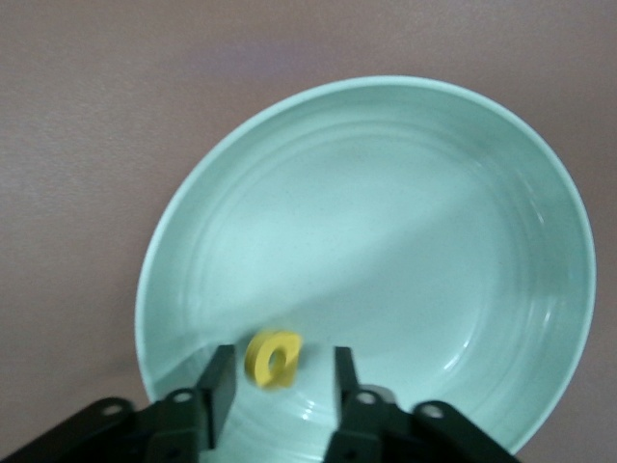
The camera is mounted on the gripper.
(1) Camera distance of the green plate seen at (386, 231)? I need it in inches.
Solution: 6.7 inches
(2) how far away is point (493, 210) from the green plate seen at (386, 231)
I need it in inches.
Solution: 2.0 inches
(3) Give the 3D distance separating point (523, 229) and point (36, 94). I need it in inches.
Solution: 8.4 inches
